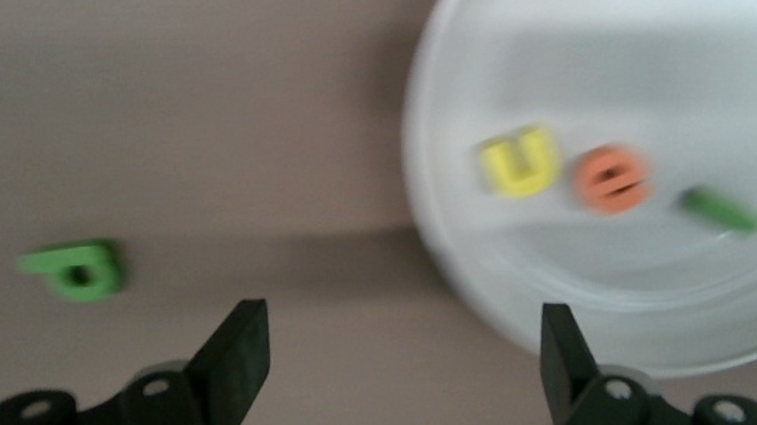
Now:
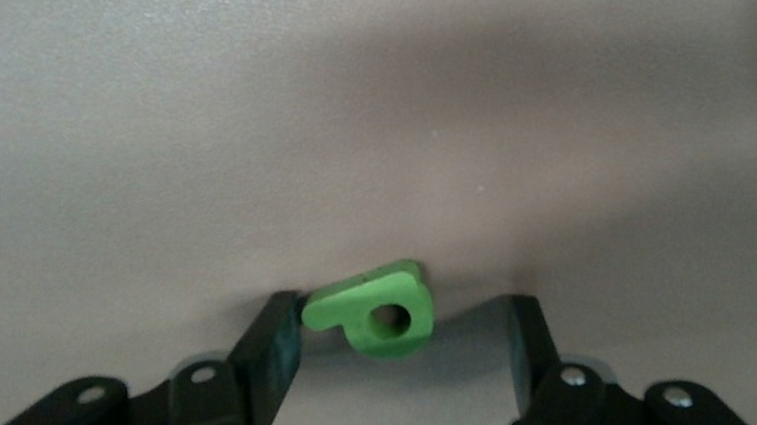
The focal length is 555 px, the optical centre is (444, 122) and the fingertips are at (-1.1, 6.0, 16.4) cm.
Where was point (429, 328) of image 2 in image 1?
[103, 287]
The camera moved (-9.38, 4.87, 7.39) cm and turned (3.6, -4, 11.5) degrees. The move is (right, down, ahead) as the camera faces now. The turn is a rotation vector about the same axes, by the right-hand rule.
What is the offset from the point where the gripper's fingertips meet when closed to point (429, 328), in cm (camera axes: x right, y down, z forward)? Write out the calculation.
Match in image 1: (103, 287)
Lens distortion: small
With the camera's turn undone = (103, 287) rotated by (-3.6, 4, -11.5) degrees = (189, 379)
Parallax in x = 189 − 429 = -240 px
Pixels from centre = 189 − 444 = -255 px
Depth = (focal length × move right − pixels from centre × move ahead) / parallax = (555 × (-9.38) − (-255) × 7.39) / (-240) = (-5205.9 − (-1884.45)) / (-240) = -3321.45 / (-240) = 13.8 cm
Right of the camera = (x − centre x) × depth / focal length = (429 − 444) × 13.8 / 555 = -0.4 cm
Down from the camera = (y − centre y) × depth / focal length = (328 − 122) × 13.8 / 555 = 5.1 cm
From the fingertips = (right, down, depth) − fingertips = (-0.4, 5.1, 13.8) − (-1.1, 6.0, 16.4) = (0.7, -0.9, -2.6) cm
Is that point where the fingertips would close? maybe
